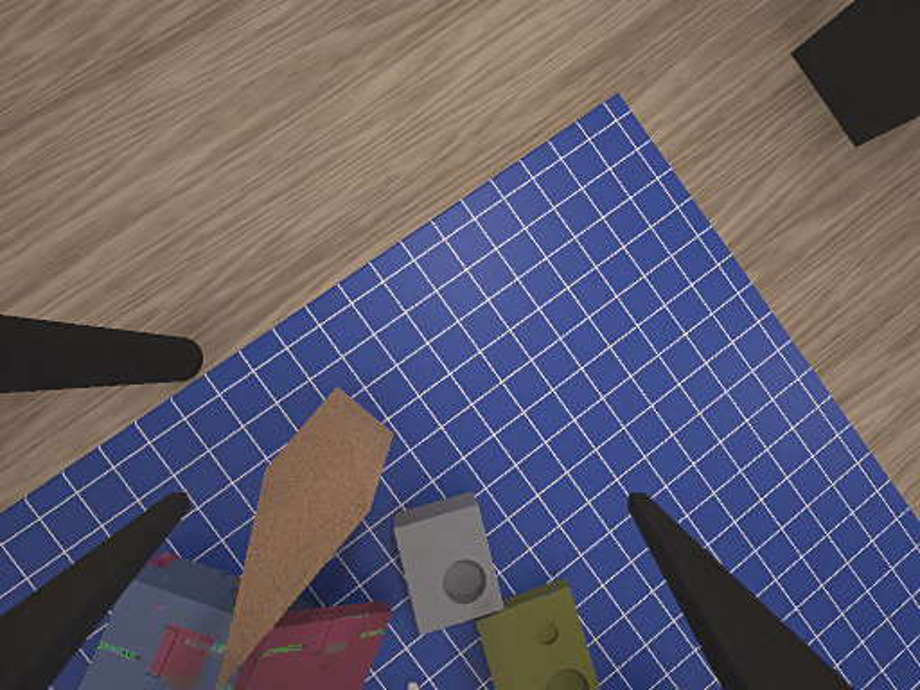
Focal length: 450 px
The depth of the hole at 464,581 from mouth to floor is 0.4 inches.
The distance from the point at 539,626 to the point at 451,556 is 3.2 inches.
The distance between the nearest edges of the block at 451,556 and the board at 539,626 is 0.4 inches.
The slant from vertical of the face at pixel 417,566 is 90 degrees.
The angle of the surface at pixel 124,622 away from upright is 90 degrees.
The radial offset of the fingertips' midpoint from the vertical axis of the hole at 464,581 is 3.9 inches.
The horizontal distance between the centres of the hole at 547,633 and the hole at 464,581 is 2.7 inches.
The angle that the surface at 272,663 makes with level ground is 41 degrees.
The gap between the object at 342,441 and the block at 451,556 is 1.3 inches.
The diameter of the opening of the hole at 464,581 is 1.0 inches.
